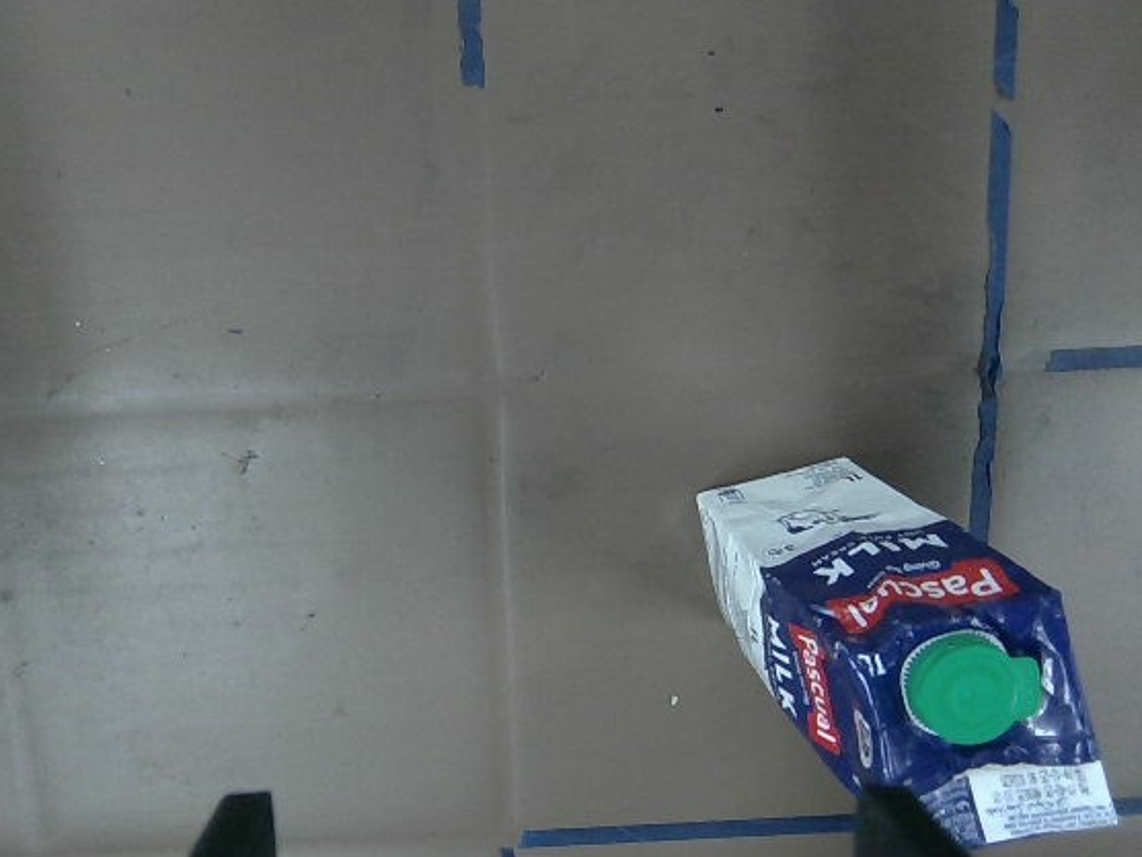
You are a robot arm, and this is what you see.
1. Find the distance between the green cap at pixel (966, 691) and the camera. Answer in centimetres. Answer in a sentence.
The depth is 28 centimetres.
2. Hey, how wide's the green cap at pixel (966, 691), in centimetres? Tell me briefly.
4 centimetres
